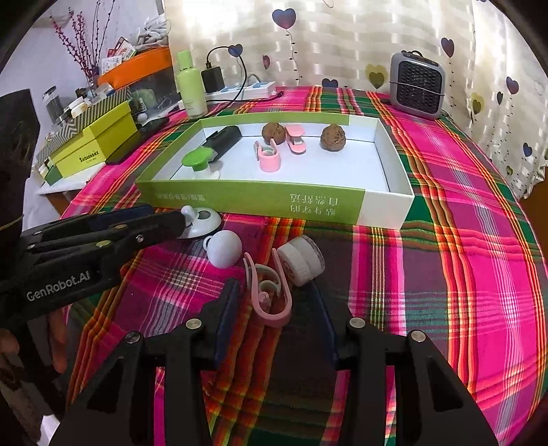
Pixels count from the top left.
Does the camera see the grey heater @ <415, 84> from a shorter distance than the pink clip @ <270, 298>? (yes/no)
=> No.
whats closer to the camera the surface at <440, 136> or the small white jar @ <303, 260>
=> The small white jar @ <303, 260> is closer to the camera.
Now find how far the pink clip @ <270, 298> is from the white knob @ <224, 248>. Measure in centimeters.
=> Close to 4.4 cm.
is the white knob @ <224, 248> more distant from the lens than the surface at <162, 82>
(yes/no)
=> No.
